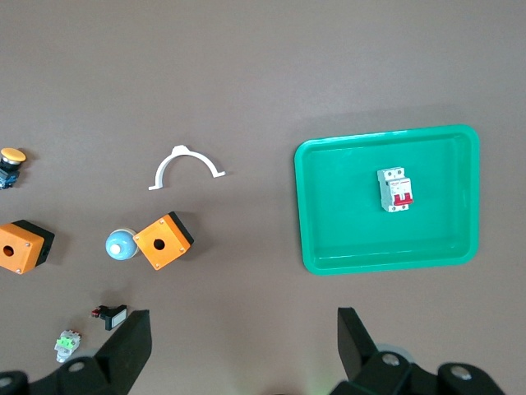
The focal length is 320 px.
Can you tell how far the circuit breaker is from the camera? ~0.543 m.
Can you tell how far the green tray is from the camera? ~0.634 m.
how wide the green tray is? ~0.332 m.
